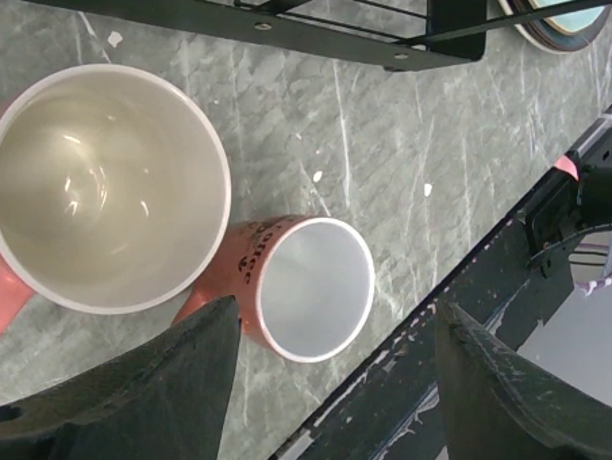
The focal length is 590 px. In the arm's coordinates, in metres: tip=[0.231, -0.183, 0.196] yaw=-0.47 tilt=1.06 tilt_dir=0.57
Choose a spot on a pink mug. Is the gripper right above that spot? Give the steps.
Pink mug: at (96, 190)
Where the gripper would land: (182, 283)
Offset right in the image ≈ -0.002 m
Offset up in the image ≈ 0.037 m
Image right, in the arm's axes = (cos(yaw), sin(yaw)) = (cos(-0.47), sin(-0.47)) = (0.892, -0.453)
Image up, in the arm's axes = (-sin(yaw), cos(yaw)) = (0.453, 0.892)
Move = offset right × image right + offset up × image up = -0.002 × (0.892, -0.453) + 0.037 × (0.453, 0.892) = (0.015, 0.034) m
Goal = tip + move = (0.231, -0.183) + (0.015, 0.034) = (0.246, -0.149) m
Length of the move = √(0.015² + 0.034²) = 0.037 m
Lined up (within 0.02 m)? 0.037 ≥ 0.02, so no
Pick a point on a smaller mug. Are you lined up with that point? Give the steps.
Smaller mug: at (291, 264)
Where the gripper would land: (182, 283)
Offset right in the image ≈ 0.100 m
Offset up in the image ≈ -0.002 m
Image right, in the arm's axes = (cos(yaw), sin(yaw)) = (cos(-0.47), sin(-0.47)) = (0.892, -0.453)
Image up, in the arm's axes = (-sin(yaw), cos(yaw)) = (0.453, 0.892)
Move = offset right × image right + offset up × image up = 0.100 × (0.892, -0.453) + (-0.002) × (0.453, 0.892) = (0.088, -0.047) m
Goal = tip + move = (0.231, -0.183) + (0.088, -0.047) = (0.319, -0.230) m
Length of the move = √(0.088² + (-0.047)²) = 0.100 m
Lined up (within 0.02 m)? 0.100 ≥ 0.02, so no
